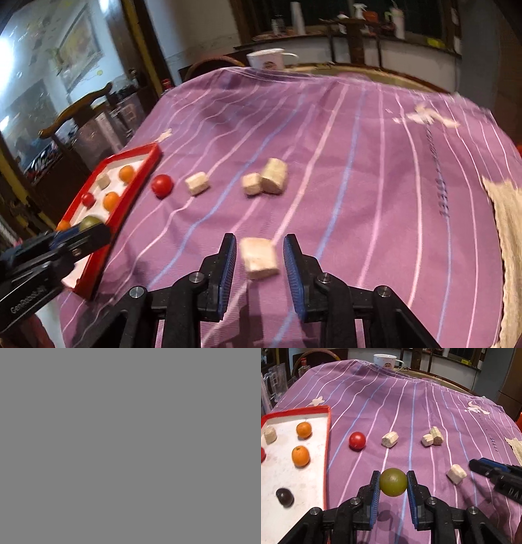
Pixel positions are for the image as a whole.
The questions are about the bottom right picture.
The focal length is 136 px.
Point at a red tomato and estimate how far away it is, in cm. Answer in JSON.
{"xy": [357, 441], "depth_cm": 22.6}
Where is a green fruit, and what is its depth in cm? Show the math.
Pixel: (393, 481)
Opposite edges: (393, 467), (393, 497)
Size in pixels = 497 - 467 = 30 px
True size: about 2.6 cm
Distance = focal length * true size / size in pixels = 136 * 2.6 / 30 = 11.8 cm
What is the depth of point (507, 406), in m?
1.166
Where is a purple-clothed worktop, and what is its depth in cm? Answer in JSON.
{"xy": [416, 405], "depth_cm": 39.2}
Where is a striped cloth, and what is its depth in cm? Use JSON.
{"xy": [394, 401], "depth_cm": 39.1}
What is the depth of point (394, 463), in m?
0.225
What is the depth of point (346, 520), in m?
0.060
